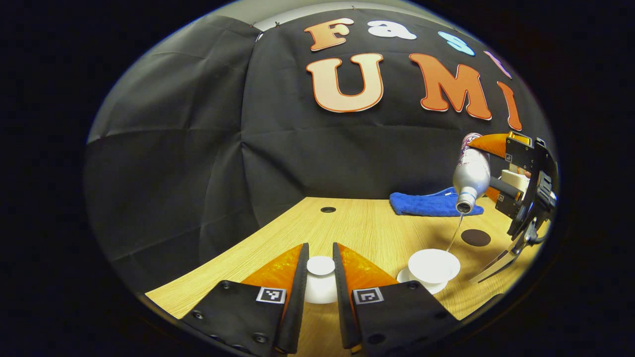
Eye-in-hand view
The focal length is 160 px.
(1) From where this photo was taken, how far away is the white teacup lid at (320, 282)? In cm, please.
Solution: Roughly 9.0 centimetres
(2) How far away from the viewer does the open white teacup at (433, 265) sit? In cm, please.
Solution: Roughly 15.0 centimetres
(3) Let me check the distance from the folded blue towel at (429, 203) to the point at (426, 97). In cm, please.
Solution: Roughly 44.8 centimetres
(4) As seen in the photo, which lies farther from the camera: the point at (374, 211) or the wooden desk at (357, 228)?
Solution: The point at (374, 211)
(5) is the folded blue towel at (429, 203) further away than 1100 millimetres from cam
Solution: Nope
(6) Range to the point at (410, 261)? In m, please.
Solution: Roughly 0.175 metres
